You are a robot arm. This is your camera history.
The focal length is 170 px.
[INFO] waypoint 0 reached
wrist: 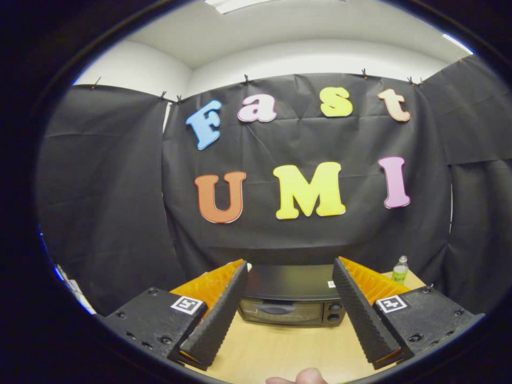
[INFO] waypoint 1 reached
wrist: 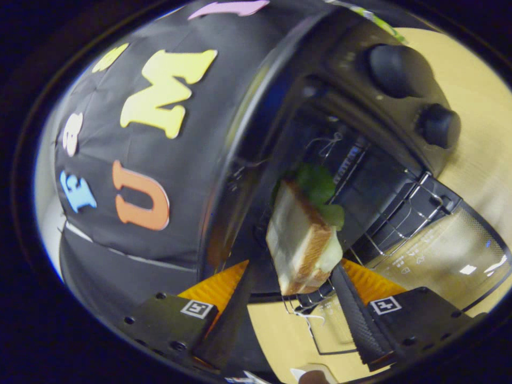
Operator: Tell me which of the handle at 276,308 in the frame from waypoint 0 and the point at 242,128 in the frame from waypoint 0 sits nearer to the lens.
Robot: the handle at 276,308 in the frame from waypoint 0
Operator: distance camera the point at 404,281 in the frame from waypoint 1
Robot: 3.9 inches
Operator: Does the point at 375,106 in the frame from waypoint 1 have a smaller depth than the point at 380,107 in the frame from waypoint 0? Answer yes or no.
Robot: yes
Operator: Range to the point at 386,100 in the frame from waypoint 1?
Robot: 2.2 inches
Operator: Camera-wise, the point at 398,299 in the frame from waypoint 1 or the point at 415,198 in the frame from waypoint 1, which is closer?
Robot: the point at 398,299 in the frame from waypoint 1
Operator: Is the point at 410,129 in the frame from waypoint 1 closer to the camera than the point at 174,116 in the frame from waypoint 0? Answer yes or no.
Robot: yes
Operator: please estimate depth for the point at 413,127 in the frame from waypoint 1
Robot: 2.5 inches
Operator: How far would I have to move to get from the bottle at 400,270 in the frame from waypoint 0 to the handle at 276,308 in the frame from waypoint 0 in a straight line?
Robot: 18.3 inches
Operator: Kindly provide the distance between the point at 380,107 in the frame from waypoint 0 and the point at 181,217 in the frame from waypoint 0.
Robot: 56.2 inches
